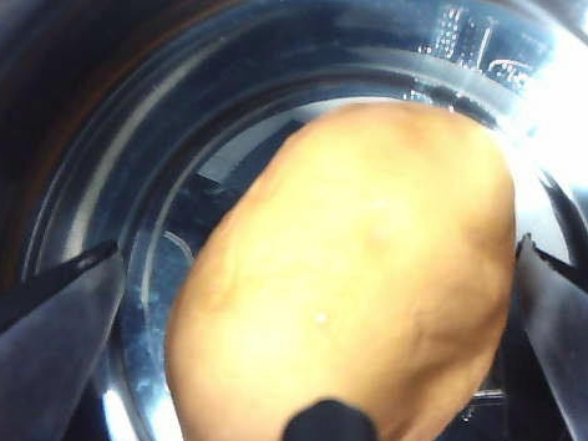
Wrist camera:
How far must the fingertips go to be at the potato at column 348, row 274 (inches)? 1.7 inches.
